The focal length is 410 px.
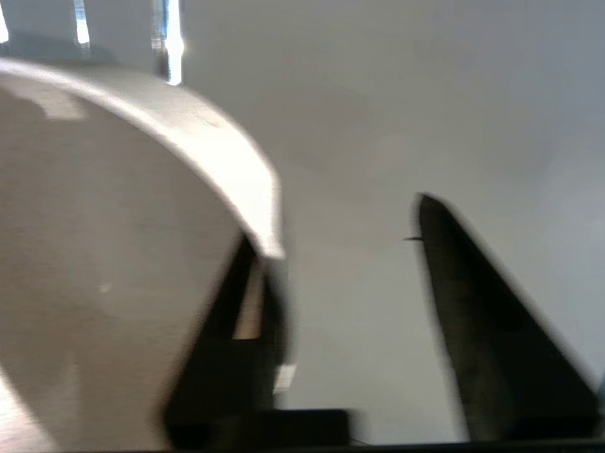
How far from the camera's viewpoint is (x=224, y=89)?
0.20 meters

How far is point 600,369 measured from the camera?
192 mm

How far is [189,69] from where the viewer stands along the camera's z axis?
0.20 meters

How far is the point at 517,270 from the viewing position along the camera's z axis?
0.19m

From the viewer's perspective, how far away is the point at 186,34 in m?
0.20

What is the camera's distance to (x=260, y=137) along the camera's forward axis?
0.21 meters

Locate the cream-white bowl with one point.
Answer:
(77, 251)
